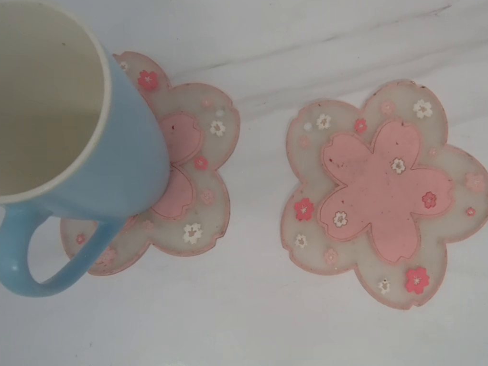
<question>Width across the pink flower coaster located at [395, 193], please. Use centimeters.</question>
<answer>15</answer>
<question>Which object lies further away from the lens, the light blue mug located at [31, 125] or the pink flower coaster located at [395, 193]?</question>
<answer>pink flower coaster</answer>
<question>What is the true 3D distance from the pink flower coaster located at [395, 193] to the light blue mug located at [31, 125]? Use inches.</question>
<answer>9</answer>
